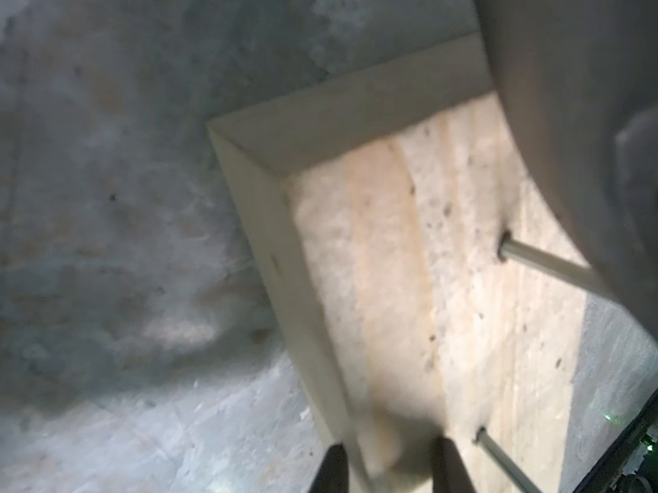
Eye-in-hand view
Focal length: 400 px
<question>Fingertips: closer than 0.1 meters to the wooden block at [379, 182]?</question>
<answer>yes</answer>
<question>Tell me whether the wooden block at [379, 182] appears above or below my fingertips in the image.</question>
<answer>above</answer>
